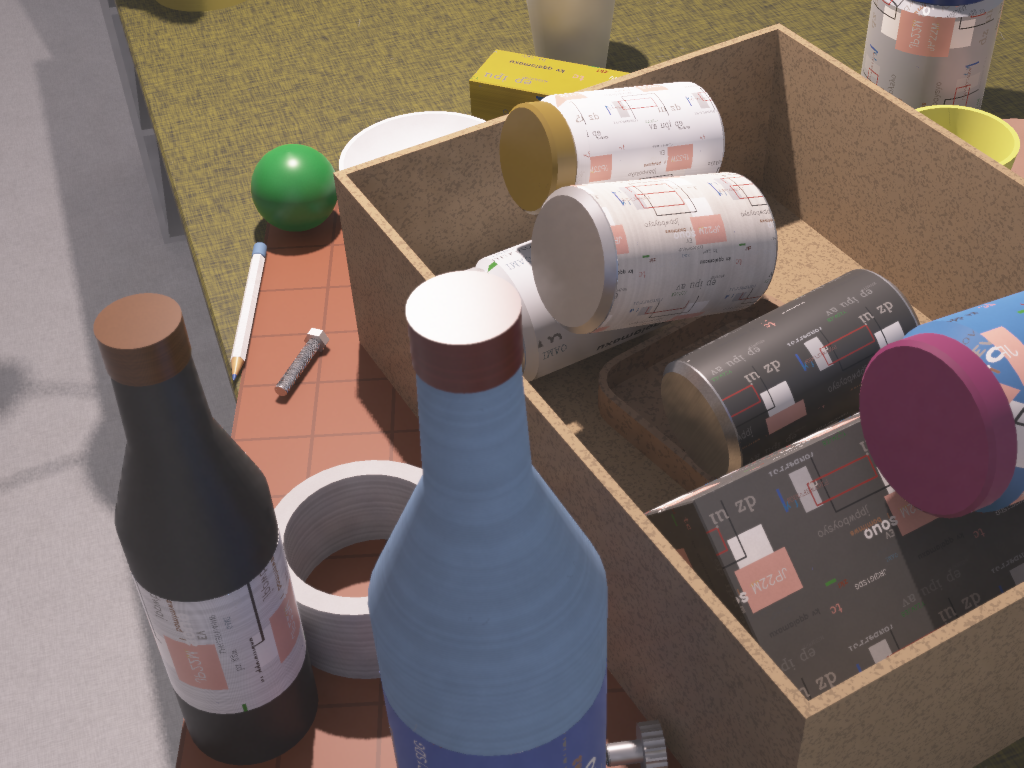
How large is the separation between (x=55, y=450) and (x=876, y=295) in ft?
5.007

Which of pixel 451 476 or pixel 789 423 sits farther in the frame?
pixel 789 423

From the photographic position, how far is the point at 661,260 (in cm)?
65.4

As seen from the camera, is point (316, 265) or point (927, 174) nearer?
point (927, 174)

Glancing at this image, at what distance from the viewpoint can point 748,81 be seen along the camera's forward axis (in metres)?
0.835

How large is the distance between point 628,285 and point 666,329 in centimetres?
12.4

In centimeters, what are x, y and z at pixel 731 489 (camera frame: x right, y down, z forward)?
(9.0, 4.3, 55.4)

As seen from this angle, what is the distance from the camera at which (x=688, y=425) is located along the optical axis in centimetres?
67.4

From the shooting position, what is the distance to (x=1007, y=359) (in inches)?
20.13

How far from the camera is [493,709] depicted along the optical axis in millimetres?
405

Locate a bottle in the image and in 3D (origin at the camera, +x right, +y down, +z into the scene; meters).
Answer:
[203, 546], at (-0.115, 0.061, 0.501)

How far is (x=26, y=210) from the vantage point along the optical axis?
2392 mm

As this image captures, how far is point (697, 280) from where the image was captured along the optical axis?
670mm

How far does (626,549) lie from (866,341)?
190mm

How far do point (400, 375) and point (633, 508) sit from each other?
249 millimetres

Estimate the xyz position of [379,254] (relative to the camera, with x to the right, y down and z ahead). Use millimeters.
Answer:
(-69, -68, 704)

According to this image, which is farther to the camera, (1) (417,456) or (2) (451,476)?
(1) (417,456)

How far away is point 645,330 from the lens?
2.515 ft

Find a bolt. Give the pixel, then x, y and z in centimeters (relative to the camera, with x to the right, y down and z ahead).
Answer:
(640, 748), at (5.5, 15.6, 57.4)
